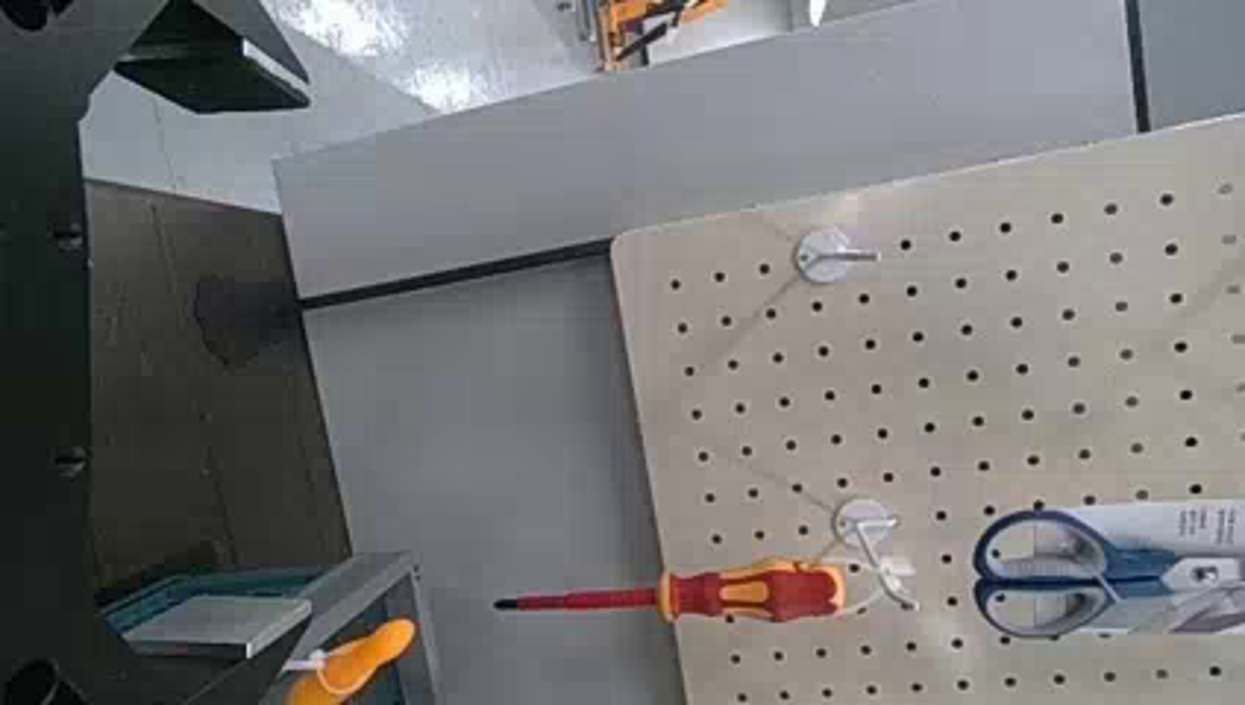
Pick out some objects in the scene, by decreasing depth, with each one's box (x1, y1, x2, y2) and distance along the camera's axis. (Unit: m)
- white hook: [834, 499, 919, 611], 0.412 m
- white hook: [796, 226, 881, 285], 0.397 m
- beige pegboard: [614, 120, 1245, 705], 0.393 m
- red and yellow screwdriver: [496, 558, 846, 623], 0.338 m
- blue-handled scissors: [972, 511, 1239, 637], 0.311 m

